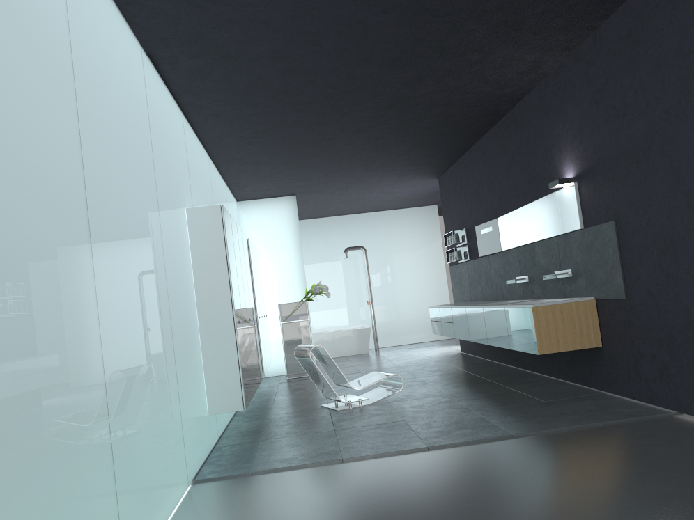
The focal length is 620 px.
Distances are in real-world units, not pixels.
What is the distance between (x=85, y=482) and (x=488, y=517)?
2279mm

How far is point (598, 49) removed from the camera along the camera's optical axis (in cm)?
627

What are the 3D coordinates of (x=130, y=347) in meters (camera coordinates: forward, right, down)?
(3.92, -1.38, 0.56)

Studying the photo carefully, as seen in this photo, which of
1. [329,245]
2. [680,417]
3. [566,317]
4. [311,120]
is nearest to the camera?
[680,417]

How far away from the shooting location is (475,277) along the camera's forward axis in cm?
1145

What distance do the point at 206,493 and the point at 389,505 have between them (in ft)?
5.38

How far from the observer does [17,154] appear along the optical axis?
2608 mm

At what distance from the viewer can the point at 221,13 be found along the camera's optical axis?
500 cm

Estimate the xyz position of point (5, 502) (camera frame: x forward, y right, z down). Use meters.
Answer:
(2.15, -1.20, 0.85)

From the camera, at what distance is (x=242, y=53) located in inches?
228

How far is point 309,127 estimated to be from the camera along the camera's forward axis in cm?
845

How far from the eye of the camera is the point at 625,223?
6.14 metres

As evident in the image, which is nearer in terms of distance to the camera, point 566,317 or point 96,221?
point 96,221

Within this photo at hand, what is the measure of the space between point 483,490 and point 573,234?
3.99 m

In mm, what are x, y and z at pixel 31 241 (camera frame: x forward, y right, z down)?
(2636, -1347, -77)

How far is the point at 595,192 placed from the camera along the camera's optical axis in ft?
21.9

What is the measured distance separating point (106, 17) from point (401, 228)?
13329mm

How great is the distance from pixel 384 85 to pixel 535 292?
11.8ft

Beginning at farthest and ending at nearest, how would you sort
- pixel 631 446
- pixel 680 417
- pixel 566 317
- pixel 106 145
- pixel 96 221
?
pixel 566 317 > pixel 680 417 > pixel 631 446 > pixel 106 145 > pixel 96 221

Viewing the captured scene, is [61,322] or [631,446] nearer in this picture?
[61,322]

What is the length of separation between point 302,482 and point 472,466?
4.42 ft

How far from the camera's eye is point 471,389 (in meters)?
8.26

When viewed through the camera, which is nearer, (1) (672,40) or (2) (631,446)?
(2) (631,446)
